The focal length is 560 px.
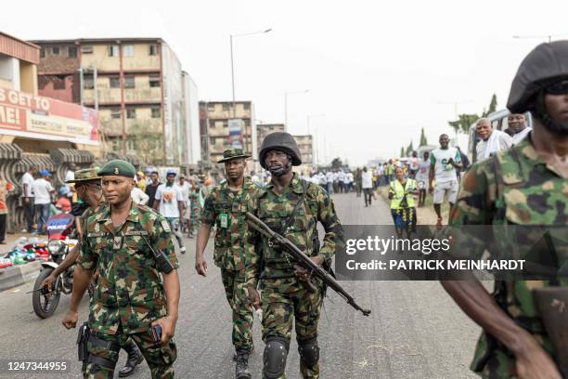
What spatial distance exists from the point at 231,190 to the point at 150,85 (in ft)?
180

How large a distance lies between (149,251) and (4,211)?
36.1 feet

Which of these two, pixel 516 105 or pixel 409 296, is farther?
pixel 409 296

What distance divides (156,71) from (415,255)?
5734cm

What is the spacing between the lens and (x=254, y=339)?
5.66 metres

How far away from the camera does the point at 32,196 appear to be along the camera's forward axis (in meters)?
15.0

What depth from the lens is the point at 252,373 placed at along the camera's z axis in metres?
4.64

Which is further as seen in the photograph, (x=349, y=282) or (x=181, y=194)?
(x=181, y=194)

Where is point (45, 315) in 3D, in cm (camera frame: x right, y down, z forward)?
(-288, 152, 679)

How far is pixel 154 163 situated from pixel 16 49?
23.5 meters

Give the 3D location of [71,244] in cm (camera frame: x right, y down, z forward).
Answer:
(-296, 77, 781)

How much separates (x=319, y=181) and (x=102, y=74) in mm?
33342

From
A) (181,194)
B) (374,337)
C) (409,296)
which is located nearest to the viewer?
(374,337)

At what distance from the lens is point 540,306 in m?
1.57

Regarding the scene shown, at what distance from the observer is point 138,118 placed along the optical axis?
189ft

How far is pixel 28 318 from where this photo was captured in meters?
6.83

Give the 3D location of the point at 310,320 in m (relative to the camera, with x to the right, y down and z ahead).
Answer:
(0.18, 0.90, 3.84)

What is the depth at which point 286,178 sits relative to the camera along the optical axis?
3947 millimetres

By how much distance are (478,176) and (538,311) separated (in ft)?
1.40

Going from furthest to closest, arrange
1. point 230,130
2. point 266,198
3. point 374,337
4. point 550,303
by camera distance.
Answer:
point 230,130, point 374,337, point 266,198, point 550,303

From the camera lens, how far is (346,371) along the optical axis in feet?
14.9

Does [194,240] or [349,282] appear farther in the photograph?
[194,240]

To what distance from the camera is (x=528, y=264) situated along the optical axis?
1.67 metres
